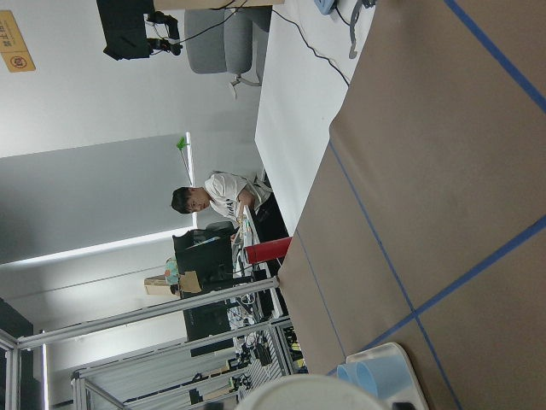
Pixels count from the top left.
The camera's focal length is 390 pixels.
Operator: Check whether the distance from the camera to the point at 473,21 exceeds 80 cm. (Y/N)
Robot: N.
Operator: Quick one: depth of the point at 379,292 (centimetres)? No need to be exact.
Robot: It's 78 cm away.
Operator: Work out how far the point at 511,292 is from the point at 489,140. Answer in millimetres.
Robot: About 184 mm apart.
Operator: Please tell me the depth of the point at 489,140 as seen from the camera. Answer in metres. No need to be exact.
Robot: It's 0.46 m away.
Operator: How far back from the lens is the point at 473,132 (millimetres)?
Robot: 482 mm from the camera.
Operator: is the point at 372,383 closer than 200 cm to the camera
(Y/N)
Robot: Y.
